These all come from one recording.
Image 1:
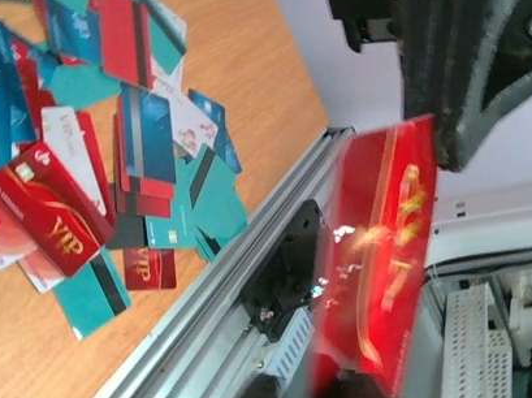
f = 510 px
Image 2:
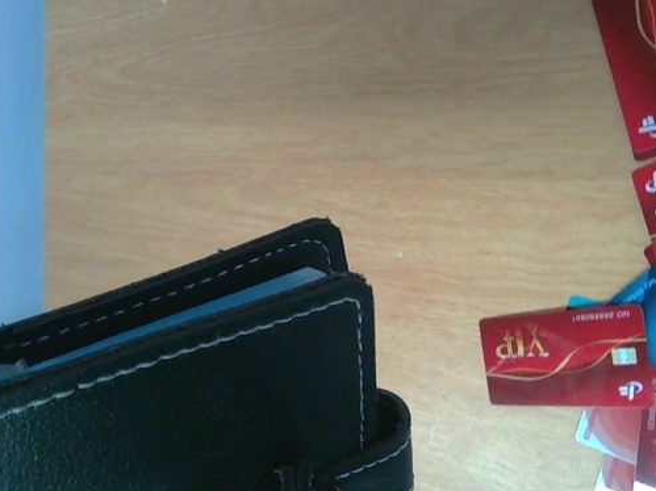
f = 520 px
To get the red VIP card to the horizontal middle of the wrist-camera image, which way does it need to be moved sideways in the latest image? Left.
